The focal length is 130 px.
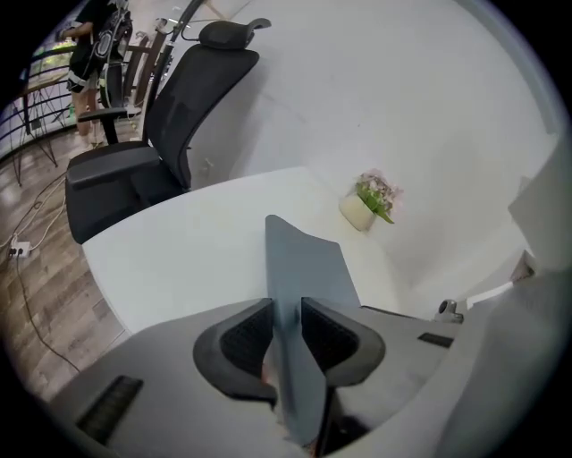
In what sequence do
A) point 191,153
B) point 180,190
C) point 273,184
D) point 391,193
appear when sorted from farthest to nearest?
point 191,153
point 180,190
point 391,193
point 273,184

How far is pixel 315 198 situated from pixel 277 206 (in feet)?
0.568

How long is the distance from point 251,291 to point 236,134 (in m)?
0.761

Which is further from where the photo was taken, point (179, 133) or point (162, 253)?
point (179, 133)

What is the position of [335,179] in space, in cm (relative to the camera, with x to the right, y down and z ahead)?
(19.9, -21.1, 51.9)

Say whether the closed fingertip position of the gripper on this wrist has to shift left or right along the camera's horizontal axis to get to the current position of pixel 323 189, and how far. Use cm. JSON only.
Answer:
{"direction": "right", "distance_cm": 13.2}

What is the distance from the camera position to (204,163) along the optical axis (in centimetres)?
74.0

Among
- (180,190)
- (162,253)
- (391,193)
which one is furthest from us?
(180,190)

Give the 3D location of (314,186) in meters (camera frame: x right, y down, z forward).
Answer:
(0.090, -0.148, 0.435)

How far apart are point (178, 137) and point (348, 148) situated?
2.125ft

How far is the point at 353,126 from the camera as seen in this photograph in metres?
0.407

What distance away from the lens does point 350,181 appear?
1.633 ft

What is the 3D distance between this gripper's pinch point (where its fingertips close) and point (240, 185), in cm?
18.1

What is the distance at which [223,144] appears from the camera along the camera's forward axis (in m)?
0.637

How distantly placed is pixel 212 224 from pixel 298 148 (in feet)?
1.734

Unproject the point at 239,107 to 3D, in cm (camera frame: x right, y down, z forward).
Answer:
(-23.8, -61.8, 51.9)

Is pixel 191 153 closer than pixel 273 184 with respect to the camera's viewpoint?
No

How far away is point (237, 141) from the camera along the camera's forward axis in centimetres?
60.6

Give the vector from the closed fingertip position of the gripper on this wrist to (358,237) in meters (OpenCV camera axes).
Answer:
(0.223, -0.030, 0.295)

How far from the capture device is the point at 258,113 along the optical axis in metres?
0.506

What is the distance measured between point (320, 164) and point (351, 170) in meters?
0.129

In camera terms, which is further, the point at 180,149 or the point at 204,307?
the point at 180,149

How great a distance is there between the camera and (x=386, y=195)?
1.124ft

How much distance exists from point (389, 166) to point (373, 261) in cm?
36.6

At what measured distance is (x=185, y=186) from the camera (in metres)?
0.487

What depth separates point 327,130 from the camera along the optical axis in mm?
448
